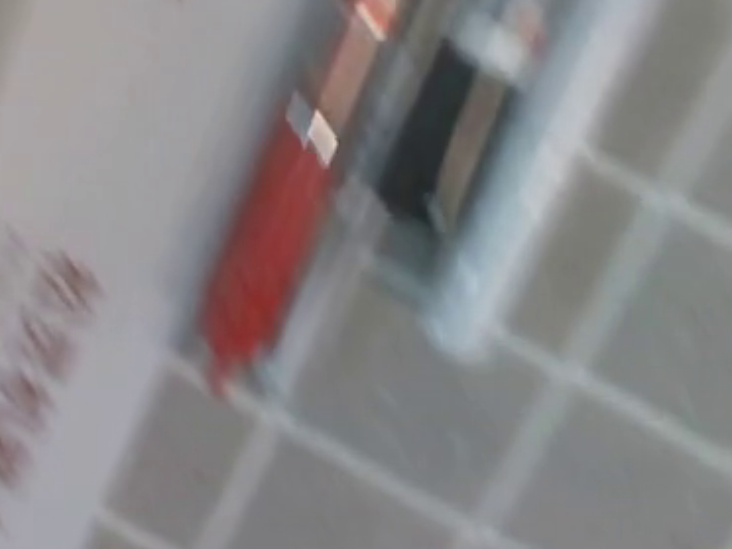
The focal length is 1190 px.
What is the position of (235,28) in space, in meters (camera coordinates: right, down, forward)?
(-0.026, -0.049, 0.235)

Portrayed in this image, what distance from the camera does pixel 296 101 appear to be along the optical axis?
0.775ft

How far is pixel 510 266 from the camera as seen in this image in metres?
0.230

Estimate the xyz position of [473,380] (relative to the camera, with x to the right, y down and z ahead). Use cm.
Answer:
(2.3, 2.3, 25.5)

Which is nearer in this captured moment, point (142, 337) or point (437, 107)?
point (437, 107)

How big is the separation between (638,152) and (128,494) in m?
0.134

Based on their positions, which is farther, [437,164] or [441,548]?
[441,548]

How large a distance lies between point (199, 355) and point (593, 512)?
92 mm

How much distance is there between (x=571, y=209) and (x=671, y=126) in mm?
26

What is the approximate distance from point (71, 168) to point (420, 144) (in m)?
0.073

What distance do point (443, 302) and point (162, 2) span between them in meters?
0.081

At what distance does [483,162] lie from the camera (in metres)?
0.226

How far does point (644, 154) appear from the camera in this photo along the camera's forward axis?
238mm

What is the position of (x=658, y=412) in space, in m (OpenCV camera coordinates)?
(0.062, 0.029, 0.252)

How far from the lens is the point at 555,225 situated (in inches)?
9.63

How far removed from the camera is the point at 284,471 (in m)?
0.262

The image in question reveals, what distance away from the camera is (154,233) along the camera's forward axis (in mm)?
249

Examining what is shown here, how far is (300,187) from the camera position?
239 millimetres

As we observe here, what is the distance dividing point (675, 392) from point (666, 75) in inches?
2.64

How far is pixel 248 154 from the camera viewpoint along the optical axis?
0.793 ft

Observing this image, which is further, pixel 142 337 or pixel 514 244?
pixel 142 337
